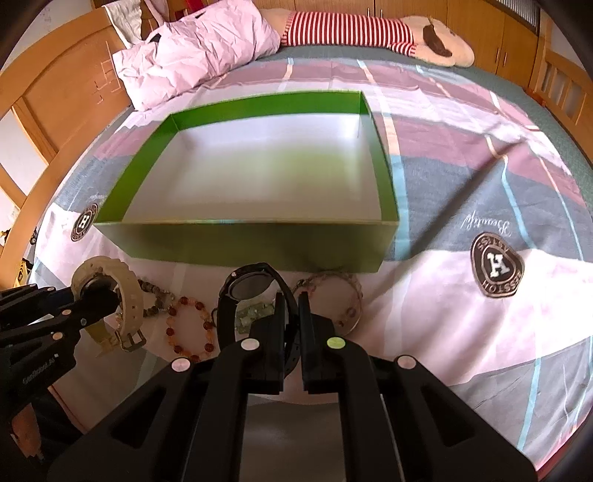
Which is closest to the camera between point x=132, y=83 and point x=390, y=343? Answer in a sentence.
It looks like point x=390, y=343 is nearer.

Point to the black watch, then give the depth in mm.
x=252, y=292, 148 mm

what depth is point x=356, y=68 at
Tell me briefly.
Approximately 459 mm.

